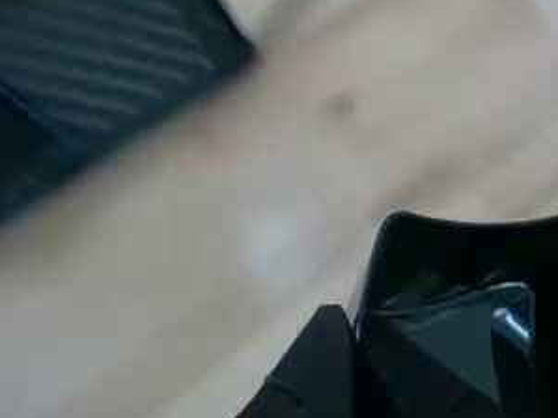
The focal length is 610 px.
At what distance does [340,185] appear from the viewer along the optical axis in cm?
34.6

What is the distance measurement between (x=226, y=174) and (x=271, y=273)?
59 millimetres

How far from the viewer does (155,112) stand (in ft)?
1.037

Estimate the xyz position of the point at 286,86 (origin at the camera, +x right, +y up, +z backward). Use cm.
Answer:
(0.4, 6.8, -33.9)

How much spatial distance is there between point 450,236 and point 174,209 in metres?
0.216

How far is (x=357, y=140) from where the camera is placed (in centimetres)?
34.9

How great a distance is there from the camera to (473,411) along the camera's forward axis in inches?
2.64

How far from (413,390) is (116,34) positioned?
0.284 meters

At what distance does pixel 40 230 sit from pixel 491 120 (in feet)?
0.879

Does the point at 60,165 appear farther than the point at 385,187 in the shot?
No

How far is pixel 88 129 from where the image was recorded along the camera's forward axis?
0.308 meters

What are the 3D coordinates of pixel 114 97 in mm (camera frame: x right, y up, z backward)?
(-83, 56, -312)

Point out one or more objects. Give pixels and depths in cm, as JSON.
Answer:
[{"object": "glossy black mini plate", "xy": [549, 329], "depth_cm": 12.8}]

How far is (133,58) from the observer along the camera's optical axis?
316mm

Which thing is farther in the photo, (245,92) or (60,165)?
(245,92)

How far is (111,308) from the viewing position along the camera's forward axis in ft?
1.024

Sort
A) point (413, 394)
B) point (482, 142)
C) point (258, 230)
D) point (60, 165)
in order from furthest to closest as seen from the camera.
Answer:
point (482, 142) > point (258, 230) > point (60, 165) > point (413, 394)

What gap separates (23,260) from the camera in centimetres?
30.3
